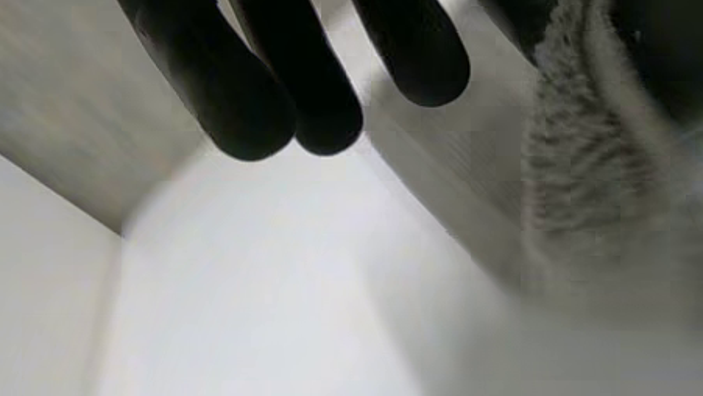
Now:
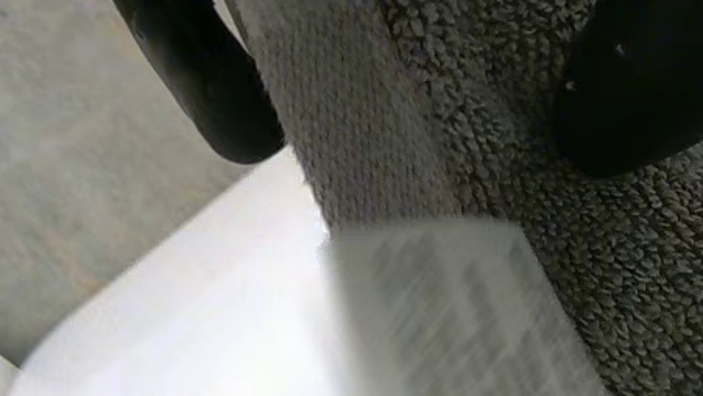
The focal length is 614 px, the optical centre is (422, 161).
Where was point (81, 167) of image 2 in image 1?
[150, 73]
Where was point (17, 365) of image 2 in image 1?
[118, 233]
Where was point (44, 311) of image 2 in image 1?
[135, 191]
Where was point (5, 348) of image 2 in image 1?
[108, 221]
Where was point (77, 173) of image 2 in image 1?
[147, 79]
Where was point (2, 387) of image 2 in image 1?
[114, 248]
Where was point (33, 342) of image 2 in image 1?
[130, 216]
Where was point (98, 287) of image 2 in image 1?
[174, 171]
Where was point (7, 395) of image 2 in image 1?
[119, 253]
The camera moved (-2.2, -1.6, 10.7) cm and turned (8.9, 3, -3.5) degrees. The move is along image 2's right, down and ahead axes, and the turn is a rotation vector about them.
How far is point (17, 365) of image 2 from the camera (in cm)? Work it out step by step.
In image 1: (118, 233)
Lens distortion: small
Without the rotation = (118, 233) rotated by (-8.9, -3, 3.5) degrees = (60, 315)
Parallax in y = 315 - 365 = -50 px
Pixels from centre = 315 - 161 = 154 px
Depth = (focal length * move down - pixels from centre * move ahead) / parallax = (614 * (-1.6) - 154 * 10.7) / (-50) = (-982.4 - 1647.8) / (-50) = -2630.2 / (-50) = 52.6 cm
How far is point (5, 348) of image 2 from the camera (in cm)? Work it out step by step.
In image 1: (108, 221)
Lens distortion: small
Without the rotation = (108, 221) rotated by (-8.9, -3, 3.5) degrees = (51, 301)
Parallax in y = 301 - 348 = -47 px
Pixels from centre = 301 - 161 = 140 px
Depth = (focal length * move down - pixels from centre * move ahead) / parallax = (614 * (-1.6) - 140 * 10.7) / (-47) = (-982.4 - 1498) / (-47) = -2480.4 / (-47) = 52.8 cm
